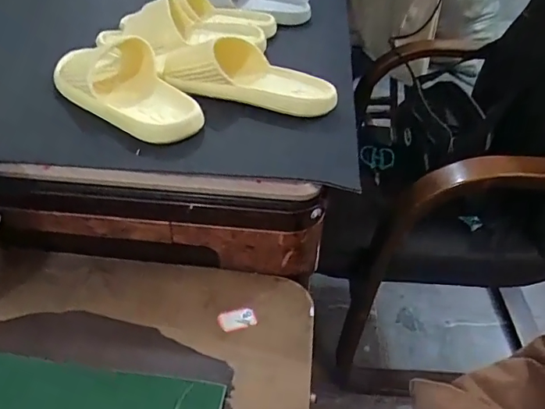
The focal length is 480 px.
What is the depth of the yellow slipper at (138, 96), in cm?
59.2
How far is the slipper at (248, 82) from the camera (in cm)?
61.3
